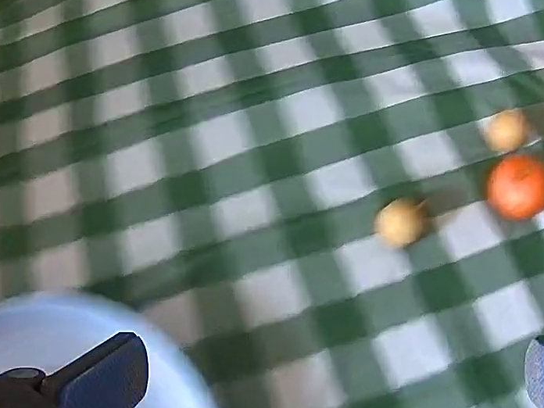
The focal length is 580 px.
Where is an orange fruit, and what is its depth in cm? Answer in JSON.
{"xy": [520, 183], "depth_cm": 33.3}
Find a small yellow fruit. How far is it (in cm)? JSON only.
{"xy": [402, 222], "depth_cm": 32.7}
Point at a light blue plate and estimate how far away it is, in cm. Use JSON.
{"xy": [42, 331], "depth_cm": 28.5}
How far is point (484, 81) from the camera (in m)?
0.40
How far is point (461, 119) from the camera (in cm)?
38.5
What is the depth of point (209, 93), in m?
0.39
